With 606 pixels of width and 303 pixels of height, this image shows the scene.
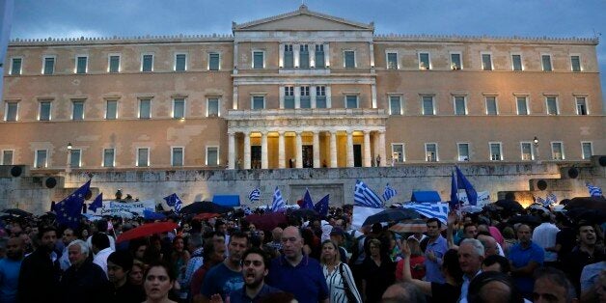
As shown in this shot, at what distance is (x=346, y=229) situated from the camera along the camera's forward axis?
37.6ft

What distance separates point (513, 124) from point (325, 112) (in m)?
17.0

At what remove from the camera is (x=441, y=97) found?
41.0 m

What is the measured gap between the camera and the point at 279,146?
36594 millimetres

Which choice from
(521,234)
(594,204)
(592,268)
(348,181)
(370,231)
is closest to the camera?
(592,268)

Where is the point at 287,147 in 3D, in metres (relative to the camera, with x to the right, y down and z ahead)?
(-1.33, -0.36, 39.50)

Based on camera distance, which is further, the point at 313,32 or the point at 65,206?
the point at 313,32

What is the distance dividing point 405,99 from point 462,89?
5287 millimetres

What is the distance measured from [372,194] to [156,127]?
97.2 feet

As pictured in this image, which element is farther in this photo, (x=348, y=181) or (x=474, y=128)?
(x=474, y=128)

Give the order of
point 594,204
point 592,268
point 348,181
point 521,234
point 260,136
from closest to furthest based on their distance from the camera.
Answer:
point 592,268 < point 521,234 < point 594,204 < point 348,181 < point 260,136

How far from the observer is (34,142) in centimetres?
3878

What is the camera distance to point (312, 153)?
38656mm

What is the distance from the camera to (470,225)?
7.44m

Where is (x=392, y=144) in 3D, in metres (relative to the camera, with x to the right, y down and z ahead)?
(7.43, -0.60, 39.50)

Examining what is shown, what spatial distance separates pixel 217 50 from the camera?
40469 millimetres

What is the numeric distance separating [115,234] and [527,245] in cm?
882

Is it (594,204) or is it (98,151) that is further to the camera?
(98,151)

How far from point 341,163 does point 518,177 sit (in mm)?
14396

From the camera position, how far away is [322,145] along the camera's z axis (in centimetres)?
3978

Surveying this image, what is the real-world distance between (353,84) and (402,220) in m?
31.6

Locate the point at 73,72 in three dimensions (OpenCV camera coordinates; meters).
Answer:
(-19.41, -6.66, 40.19)

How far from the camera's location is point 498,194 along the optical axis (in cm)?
2781
